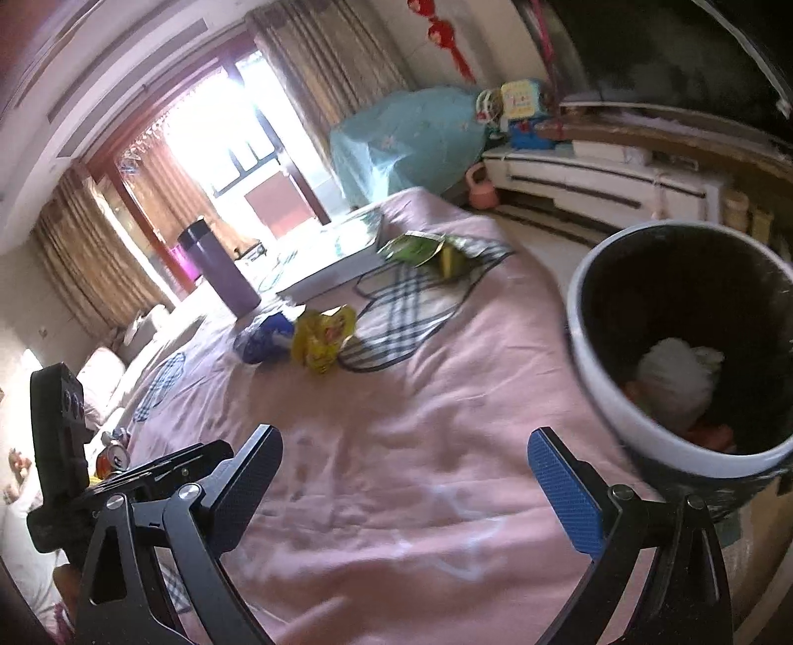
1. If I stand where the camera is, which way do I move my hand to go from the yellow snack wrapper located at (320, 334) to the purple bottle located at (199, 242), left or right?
Left.
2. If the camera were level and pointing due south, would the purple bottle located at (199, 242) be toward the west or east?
East.
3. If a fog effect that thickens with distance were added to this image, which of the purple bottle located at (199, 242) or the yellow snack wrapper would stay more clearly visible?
The yellow snack wrapper.
